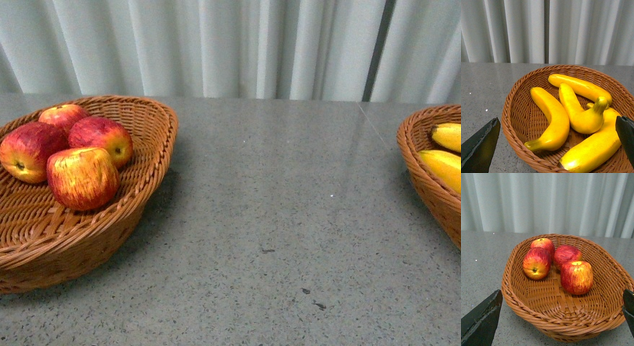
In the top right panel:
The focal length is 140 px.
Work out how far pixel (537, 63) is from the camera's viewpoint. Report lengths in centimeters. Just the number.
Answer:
64.7
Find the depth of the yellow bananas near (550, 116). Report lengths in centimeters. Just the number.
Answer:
27.9
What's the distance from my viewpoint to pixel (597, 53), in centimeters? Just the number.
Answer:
63.2
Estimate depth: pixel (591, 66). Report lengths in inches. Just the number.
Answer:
24.6
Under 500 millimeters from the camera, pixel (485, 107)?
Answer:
yes
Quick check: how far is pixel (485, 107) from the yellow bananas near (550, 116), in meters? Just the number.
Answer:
0.182
